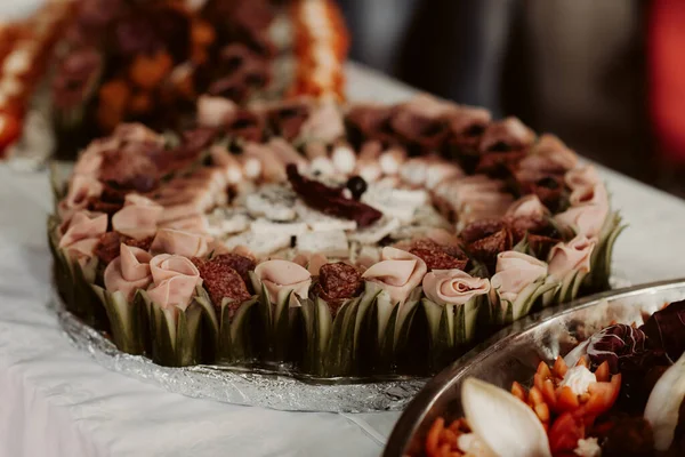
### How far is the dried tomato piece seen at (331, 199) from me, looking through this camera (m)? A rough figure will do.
1.01 metres.

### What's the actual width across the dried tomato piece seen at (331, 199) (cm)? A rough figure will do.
2 centimetres.

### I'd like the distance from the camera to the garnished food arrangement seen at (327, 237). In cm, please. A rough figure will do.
99 centimetres.

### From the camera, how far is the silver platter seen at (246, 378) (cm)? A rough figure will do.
88 centimetres.

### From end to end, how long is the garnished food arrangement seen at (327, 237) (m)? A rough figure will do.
0.41 metres.

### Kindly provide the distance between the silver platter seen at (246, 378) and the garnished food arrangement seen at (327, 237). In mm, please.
153 millimetres.

